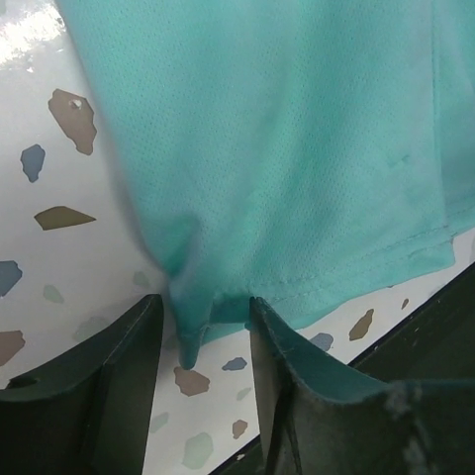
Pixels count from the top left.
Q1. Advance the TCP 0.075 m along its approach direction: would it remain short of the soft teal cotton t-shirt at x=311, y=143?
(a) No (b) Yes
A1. a

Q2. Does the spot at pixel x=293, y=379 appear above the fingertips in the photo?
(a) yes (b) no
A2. b

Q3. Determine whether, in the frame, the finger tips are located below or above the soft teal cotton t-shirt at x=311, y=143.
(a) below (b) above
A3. a

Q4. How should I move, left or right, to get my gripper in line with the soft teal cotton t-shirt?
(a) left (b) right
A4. b

